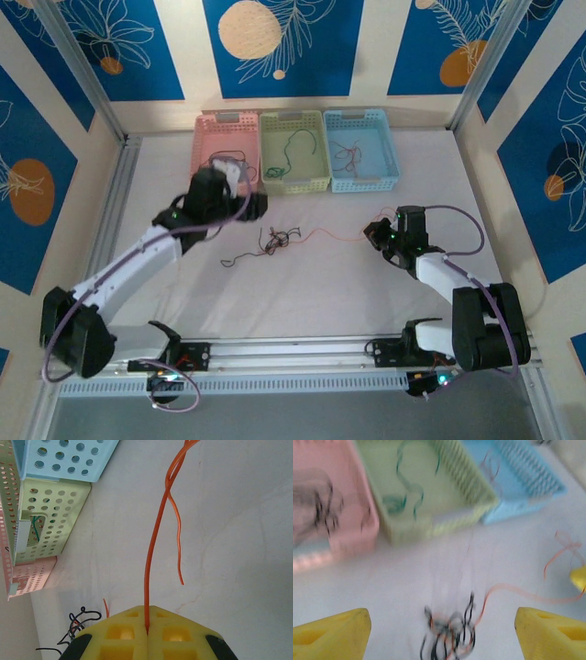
1. Which of the two, the pink basket at pixel (355, 538) or the blue basket at pixel (522, 508), is closer to the fingers of the gripper?
The pink basket
2. In a straight line, how far is the green basket at pixel (469, 483) from the fingertips? A rough figure will do.
0.34 m
